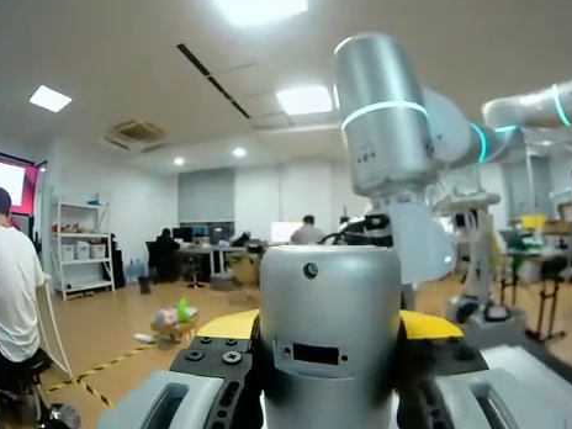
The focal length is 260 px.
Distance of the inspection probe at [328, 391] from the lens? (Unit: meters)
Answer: 0.07
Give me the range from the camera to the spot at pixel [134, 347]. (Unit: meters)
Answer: 1.89
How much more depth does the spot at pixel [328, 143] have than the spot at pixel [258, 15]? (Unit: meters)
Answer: 2.88
